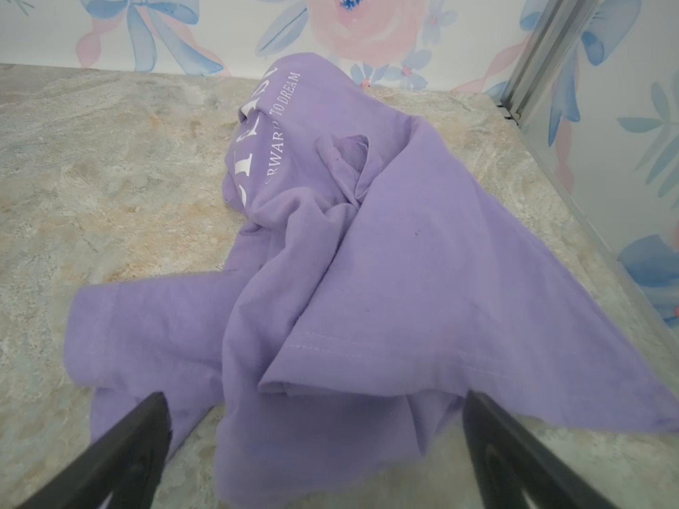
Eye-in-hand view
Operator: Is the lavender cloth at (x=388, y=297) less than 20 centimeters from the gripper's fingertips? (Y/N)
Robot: Y
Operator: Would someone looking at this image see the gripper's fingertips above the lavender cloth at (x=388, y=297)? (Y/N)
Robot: N
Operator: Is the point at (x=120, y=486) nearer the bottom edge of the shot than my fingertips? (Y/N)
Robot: Y
